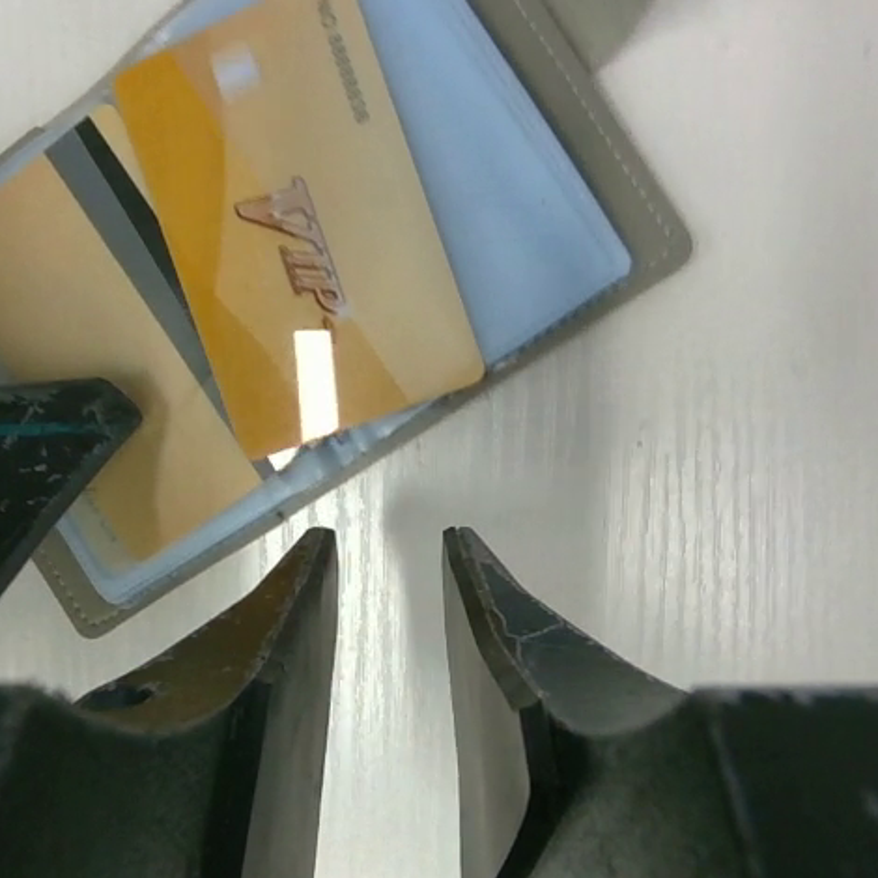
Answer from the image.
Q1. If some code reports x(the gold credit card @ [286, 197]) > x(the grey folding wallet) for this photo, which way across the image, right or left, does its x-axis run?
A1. right

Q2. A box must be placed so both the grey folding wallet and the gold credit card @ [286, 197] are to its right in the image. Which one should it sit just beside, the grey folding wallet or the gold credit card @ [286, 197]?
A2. the grey folding wallet

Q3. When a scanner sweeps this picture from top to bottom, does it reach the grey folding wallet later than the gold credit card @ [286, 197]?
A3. yes

